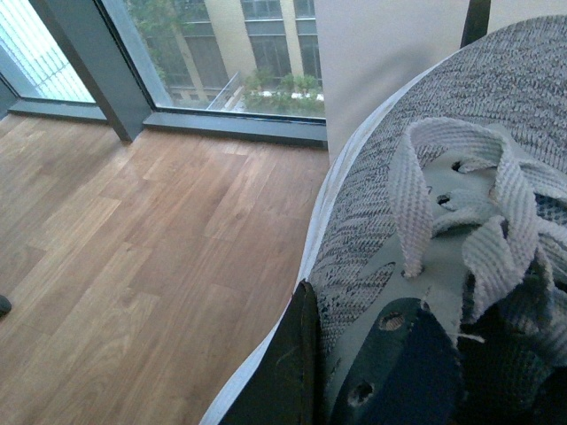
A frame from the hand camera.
(1) Compared with the point at 168,330, is the point at 211,148 farther from the camera? (Y/N)
Solution: Y
(2) At what distance from the camera does the point at 498,322 appear, in cm? No need to be exact. Write numbers in words.
Solution: Seven centimetres
(3) Is the point at 399,315 nearer to the camera than the point at 179,274, or the other way round?
Solution: The point at 399,315
(4) does the point at 358,329 exceed 5 centimetres in distance from the camera
(Y/N)
Solution: Y
(5) How far into the scene is the point at 400,131, counting from the camera, in cm? No need to be exact. Write numbers in words.
Solution: Thirteen centimetres
(6) Not the pixel distance, the real one: how far is the point at 358,329 from the point at 399,315, in cm? No need to be exact. Write numbers in words.
Solution: One centimetre
(7) What is the distance between the point at 179,274 and the point at 168,330, measured point to point, in cm? No need to be exact. Write numbers in words.
Solution: Sixteen centimetres
